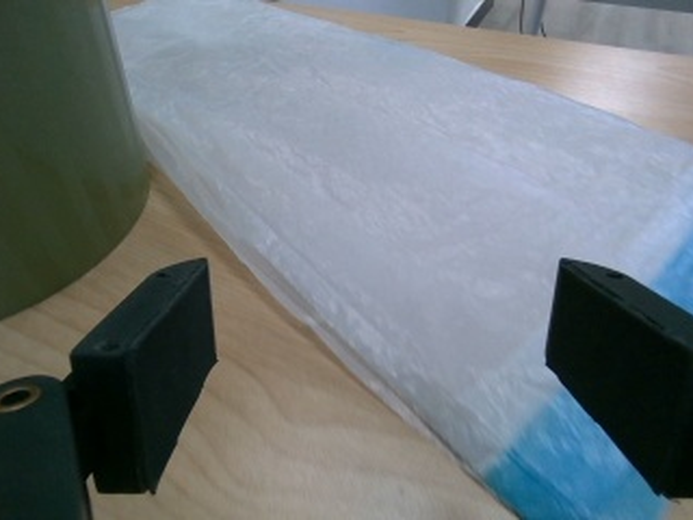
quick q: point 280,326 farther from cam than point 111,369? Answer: Yes
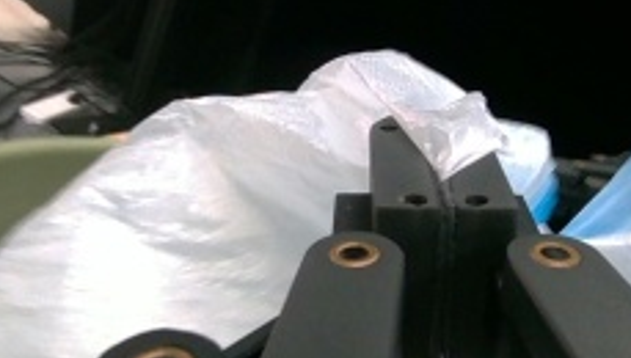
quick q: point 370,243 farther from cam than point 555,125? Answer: No
